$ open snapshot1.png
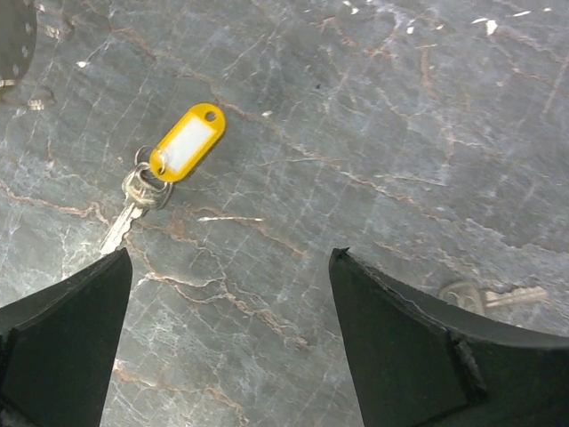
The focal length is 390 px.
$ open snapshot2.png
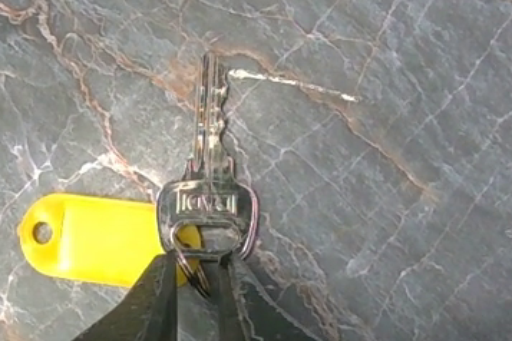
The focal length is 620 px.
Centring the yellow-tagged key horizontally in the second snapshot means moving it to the right.
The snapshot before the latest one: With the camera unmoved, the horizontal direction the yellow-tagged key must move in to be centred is right.
